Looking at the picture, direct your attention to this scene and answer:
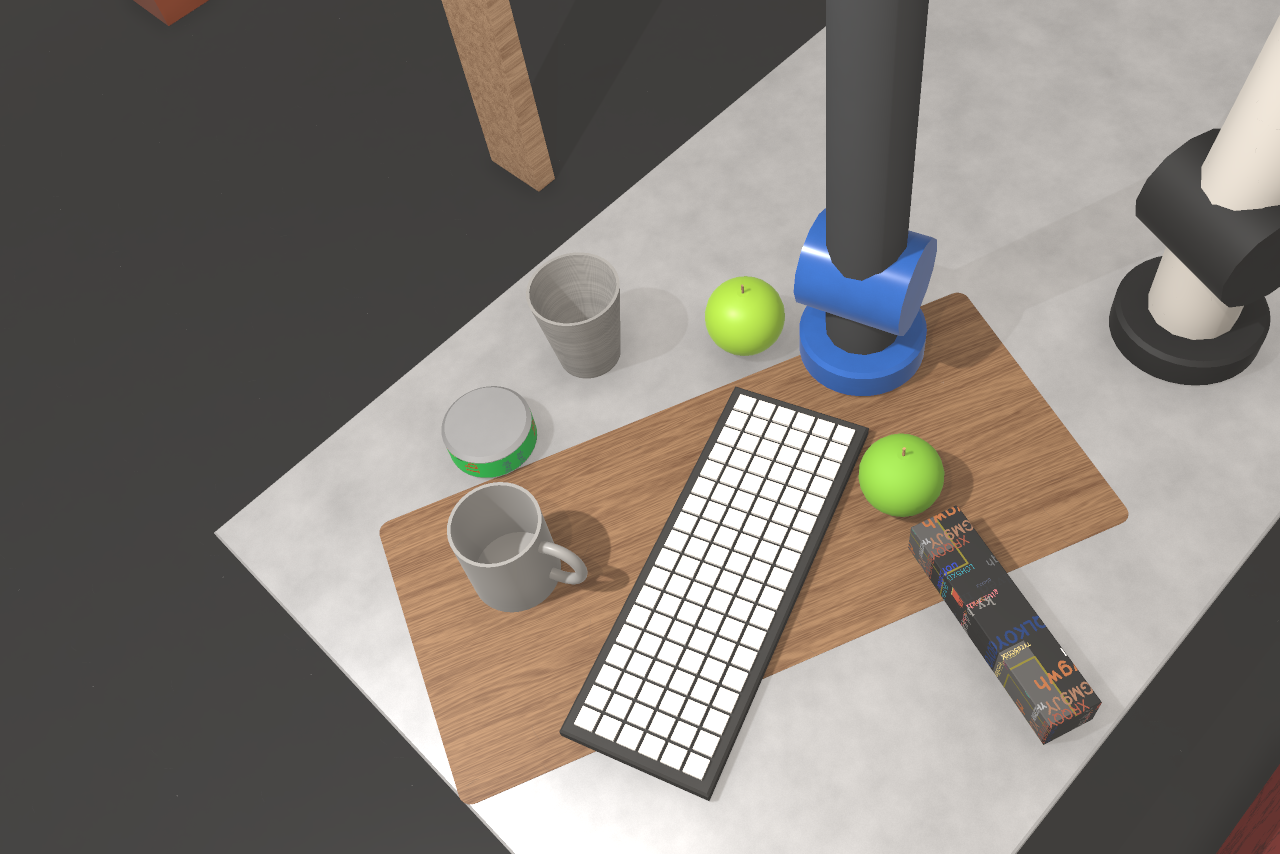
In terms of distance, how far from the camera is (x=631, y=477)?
41.95 inches

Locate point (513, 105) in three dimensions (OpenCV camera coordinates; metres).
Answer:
(-0.235, -0.598, 2.176)

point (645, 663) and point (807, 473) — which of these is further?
point (807, 473)

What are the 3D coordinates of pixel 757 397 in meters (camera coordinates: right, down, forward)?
(0.108, -0.027, 1.079)

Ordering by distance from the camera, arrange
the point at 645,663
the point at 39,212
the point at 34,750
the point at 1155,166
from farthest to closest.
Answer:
the point at 39,212 → the point at 34,750 → the point at 1155,166 → the point at 645,663

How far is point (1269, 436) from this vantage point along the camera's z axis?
3.306ft

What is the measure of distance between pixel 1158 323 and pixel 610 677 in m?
0.58

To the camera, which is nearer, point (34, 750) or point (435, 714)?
point (435, 714)

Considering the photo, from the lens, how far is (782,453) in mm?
1040

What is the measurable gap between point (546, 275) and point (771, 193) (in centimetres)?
28.7

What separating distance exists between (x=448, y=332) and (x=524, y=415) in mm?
1156

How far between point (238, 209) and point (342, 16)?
2.036ft

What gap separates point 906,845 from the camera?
2.830ft

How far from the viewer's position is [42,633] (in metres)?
1.95

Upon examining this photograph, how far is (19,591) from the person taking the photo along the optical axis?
199.7 cm

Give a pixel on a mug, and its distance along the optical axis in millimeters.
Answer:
(500, 537), 1044 millimeters

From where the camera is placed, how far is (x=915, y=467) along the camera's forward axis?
3.155 feet

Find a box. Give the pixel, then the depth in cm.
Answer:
[1003,625], 90.5 cm

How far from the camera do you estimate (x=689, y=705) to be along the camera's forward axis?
92.4 cm
